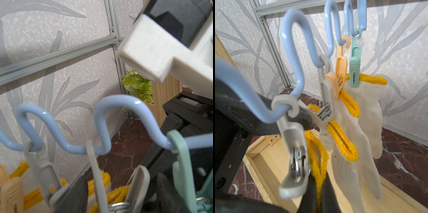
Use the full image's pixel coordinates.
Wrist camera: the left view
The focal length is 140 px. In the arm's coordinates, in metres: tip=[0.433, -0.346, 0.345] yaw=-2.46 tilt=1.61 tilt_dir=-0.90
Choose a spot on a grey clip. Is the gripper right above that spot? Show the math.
Grey clip: pixel (117, 205)
Where the gripper would land: (122, 181)
Error right in the picture ≈ -0.006 m
Error up in the picture ≈ -0.006 m
Picture right, in the arm's axes = (cos(yaw), sin(yaw)) = (cos(-2.46), sin(-2.46)) = (-0.777, -0.630)
Picture up, in the arm's axes = (-sin(yaw), cos(yaw)) = (0.630, -0.777)
Move = error right * picture right + error up * picture up = -0.006 * (-0.777, -0.630) + (-0.006) * (0.630, -0.777) = (0.001, 0.008) m
New position = tip + move = (0.433, -0.346) + (0.001, 0.008) = (0.434, -0.338) m
Length of the move = sqrt(0.001^2 + 0.008^2) = 0.008 m
Lined up (within 0.02 m)? 0.008 < 0.02, so yes
